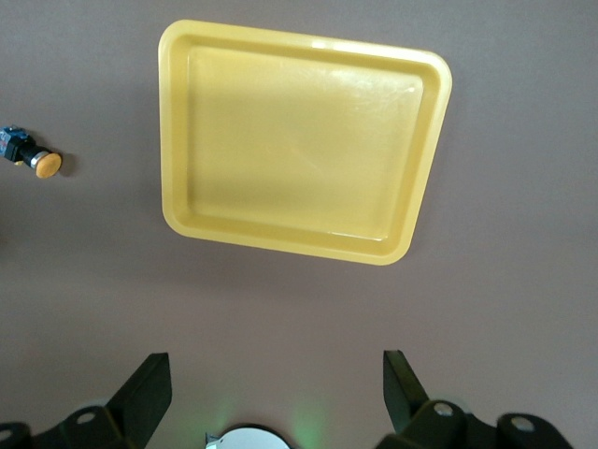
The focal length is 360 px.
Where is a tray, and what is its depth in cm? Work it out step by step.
Position in the image: (297, 137)
Opposite edges: (160, 124), (430, 162)
Apparent size = sqrt((430 - 160)^2 + (162 - 124)^2) = 273 px
Real size: about 33.0 cm
Distance from the camera = focal length * real size / apparent size = 360 * 33.0 / 273 = 43.5 cm
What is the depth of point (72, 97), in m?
0.47
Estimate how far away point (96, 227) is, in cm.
53.7
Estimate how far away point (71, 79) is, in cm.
45.7
